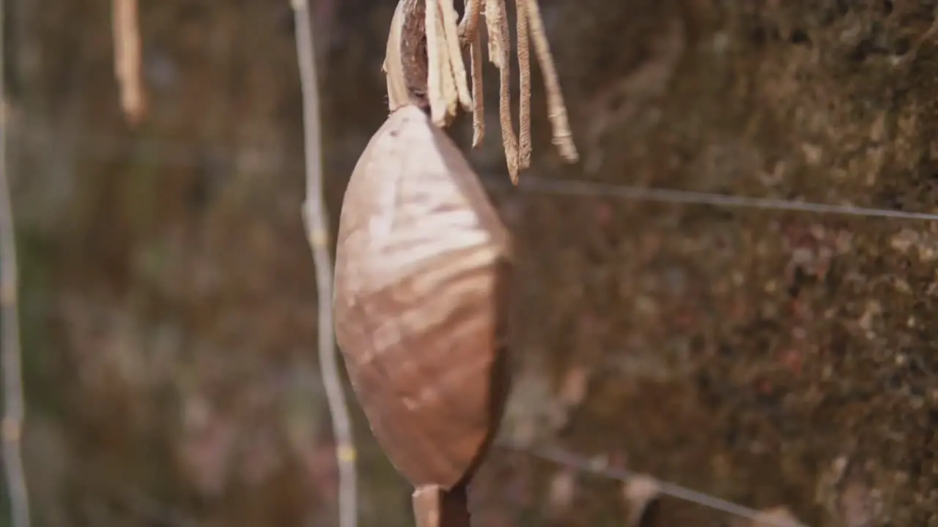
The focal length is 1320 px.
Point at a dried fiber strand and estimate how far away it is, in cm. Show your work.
Pixel: (476, 92)
Edges: (475, 34), (478, 146)
Size in pixels = sqrt((478 - 475)^2 + (146 - 34)^2) = 112 px
True size: about 2.3 cm
Distance from the camera = focal length * true size / size in pixels = 1320 * 2.3 / 112 = 27.1 cm
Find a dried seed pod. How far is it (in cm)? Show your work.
Pixel: (424, 300)
Edges: (407, 106), (438, 486)
Size in pixels = sqrt((438 - 407)^2 + (486 - 106)^2) = 381 px
True size: about 7.7 cm
Distance from the camera = focal length * true size / size in pixels = 1320 * 7.7 / 381 = 26.7 cm
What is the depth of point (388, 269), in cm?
26.7
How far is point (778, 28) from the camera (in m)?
0.333
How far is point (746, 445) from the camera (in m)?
0.353
